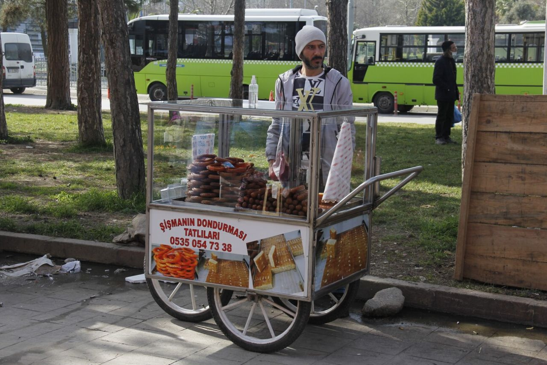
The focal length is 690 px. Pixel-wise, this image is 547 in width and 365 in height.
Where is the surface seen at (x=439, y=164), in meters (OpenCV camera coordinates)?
(2.61, -0.28, 10.84)

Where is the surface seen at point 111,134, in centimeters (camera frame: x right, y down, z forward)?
(-346, -102, 1468)

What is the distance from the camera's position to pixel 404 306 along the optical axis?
519cm

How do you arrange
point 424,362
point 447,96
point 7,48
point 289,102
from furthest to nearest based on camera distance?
point 7,48 → point 447,96 → point 289,102 → point 424,362

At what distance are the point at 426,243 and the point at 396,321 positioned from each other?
1474mm

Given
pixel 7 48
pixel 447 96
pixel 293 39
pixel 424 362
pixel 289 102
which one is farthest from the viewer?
pixel 7 48

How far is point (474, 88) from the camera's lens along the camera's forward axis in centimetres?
821

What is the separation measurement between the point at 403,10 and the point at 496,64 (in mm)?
55796

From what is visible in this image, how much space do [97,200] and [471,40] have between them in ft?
15.6

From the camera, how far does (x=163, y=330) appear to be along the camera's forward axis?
180 inches

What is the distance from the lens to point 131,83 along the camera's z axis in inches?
316

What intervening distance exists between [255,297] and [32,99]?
25259 mm

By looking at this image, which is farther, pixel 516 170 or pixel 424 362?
pixel 516 170

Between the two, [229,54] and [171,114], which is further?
[229,54]

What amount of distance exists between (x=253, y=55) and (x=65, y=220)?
19477 millimetres

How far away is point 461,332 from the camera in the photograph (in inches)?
183

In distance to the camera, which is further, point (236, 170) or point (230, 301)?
point (230, 301)

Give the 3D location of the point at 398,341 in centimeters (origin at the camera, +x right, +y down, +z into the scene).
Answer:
(81, 103, 445)

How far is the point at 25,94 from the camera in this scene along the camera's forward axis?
31.2 m

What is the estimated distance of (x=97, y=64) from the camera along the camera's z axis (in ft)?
43.1

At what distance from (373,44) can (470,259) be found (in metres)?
19.7

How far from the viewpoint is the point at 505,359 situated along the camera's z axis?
13.6 feet

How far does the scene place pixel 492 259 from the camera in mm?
5297
